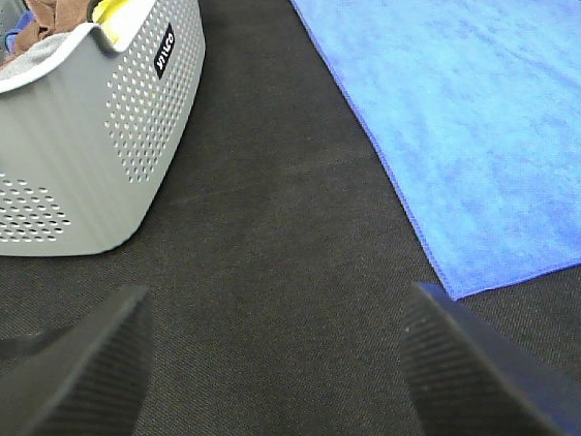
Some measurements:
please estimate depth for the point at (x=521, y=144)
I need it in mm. Depth: 486 mm.
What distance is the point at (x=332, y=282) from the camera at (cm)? The depth is 41.2 cm.
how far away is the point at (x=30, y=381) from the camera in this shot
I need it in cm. Somewhere near 7.8 cm.
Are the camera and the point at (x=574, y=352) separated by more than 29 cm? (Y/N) Y
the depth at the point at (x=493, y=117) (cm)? Looks like 51.0 cm.
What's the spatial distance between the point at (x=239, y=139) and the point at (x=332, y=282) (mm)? About 190 mm apart.
